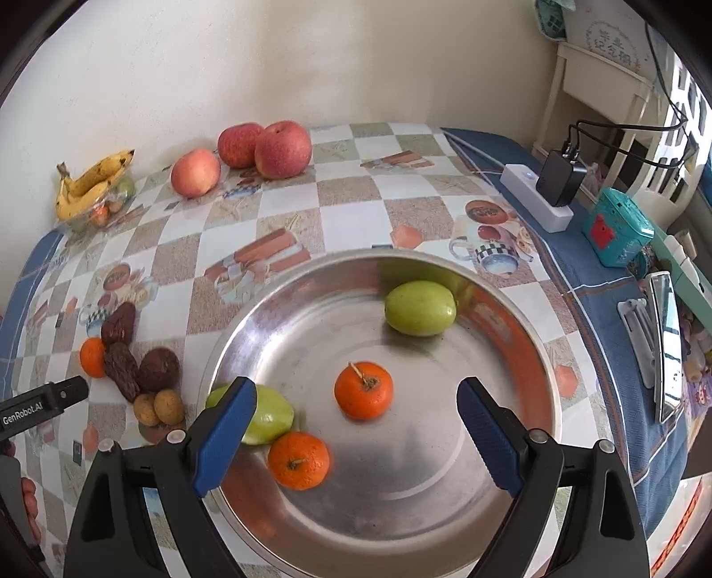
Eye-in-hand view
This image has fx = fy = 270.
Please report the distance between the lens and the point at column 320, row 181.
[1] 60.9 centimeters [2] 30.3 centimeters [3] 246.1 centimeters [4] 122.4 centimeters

2

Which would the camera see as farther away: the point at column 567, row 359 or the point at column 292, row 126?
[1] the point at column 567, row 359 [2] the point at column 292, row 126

2

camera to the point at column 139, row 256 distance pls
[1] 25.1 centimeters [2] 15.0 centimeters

1

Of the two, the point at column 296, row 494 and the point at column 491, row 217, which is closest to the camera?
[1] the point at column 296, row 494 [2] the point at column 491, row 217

1

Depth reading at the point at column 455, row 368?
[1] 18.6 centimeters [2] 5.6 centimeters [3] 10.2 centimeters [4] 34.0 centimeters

1

